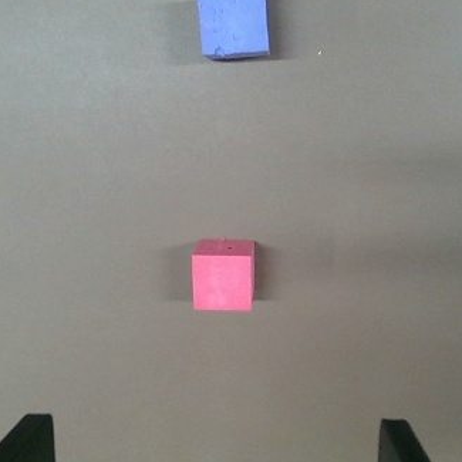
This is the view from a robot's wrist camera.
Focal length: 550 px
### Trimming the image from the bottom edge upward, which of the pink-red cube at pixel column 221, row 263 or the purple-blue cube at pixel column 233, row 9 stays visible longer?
The purple-blue cube

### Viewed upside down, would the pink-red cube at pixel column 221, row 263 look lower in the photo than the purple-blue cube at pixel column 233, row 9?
No

